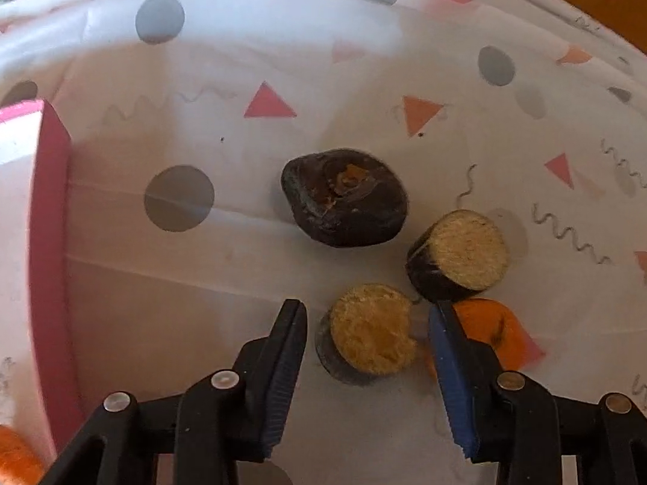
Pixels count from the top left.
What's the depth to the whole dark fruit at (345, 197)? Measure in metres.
0.136 m.
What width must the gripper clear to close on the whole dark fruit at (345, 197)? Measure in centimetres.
4.4 cm.
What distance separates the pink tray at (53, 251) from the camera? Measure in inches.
4.1 in.
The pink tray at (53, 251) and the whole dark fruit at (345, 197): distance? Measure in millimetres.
119 mm.
